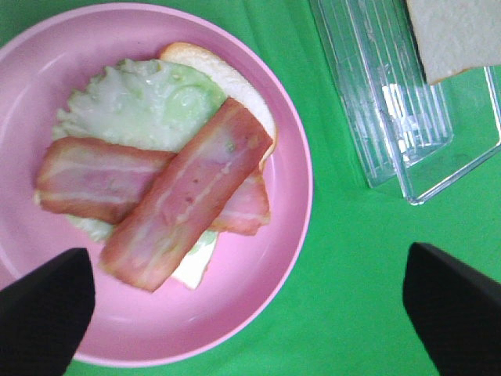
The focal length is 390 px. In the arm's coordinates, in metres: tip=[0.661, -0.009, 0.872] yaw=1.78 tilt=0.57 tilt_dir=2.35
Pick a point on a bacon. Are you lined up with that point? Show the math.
Bacon: at (146, 246)
Spot straight below the gripper: (148, 213)
Error right in the image ≈ -0.001 m
Error up in the image ≈ -0.019 m
Image right, in the arm's axes = (cos(yaw), sin(yaw)) = (cos(1.78), sin(1.78)) = (-0.208, 0.978)
Image up, in the arm's axes = (-sin(yaw), cos(yaw)) = (-0.978, -0.208)
Move = error right × image right + error up × image up = -0.001 × (-0.208, 0.978) + (-0.019) × (-0.978, -0.208) = (0.019, 0.003) m
Goal = tip + move = (0.661, -0.009) + (0.019, 0.003) = (0.680, -0.006) m
Distance to move = √(0.019² + 0.003²) = 0.019 m
Lined up (within 0.02 m)? 0.019 < 0.02, so yes
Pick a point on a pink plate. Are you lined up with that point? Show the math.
Pink plate: at (138, 328)
Spot straight below the gripper: (148, 213)
Error right in the image ≈ -0.001 m
Error up in the image ≈ -0.076 m
Image right, in the arm's axes = (cos(yaw), sin(yaw)) = (cos(1.78), sin(1.78)) = (-0.208, 0.978)
Image up, in the arm's axes = (-sin(yaw), cos(yaw)) = (-0.978, -0.208)
Move = error right × image right + error up × image up = -0.001 × (-0.208, 0.978) + (-0.076) × (-0.978, -0.208) = (0.075, 0.015) m
Goal = tip + move = (0.661, -0.009) + (0.075, 0.015) = (0.736, 0.006) m
Distance to move = √(0.075² + 0.015²) = 0.076 m
Lined up (within 0.02 m)? 0.076 ≥ 0.02, so no
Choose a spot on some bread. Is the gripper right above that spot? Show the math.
Bread: at (456, 31)
Spot straight below the gripper: (148, 213)
Error right in the image ≈ 0.249 m
Error up in the image ≈ 0.135 m
Image right, in the arm's axes = (cos(yaw), sin(yaw)) = (cos(1.78), sin(1.78)) = (-0.208, 0.978)
Image up, in the arm's axes = (-sin(yaw), cos(yaw)) = (-0.978, -0.208)
Move = error right × image right + error up × image up = 0.249 × (-0.208, 0.978) + 0.135 × (-0.978, -0.208) = (-0.184, 0.215) m
Goal = tip + move = (0.661, -0.009) + (-0.184, 0.215) = (0.477, 0.206) m
Distance to move = √((-0.184)² + 0.215²) = 0.283 m
Lined up (within 0.02 m)? 0.283 ≥ 0.02, so no
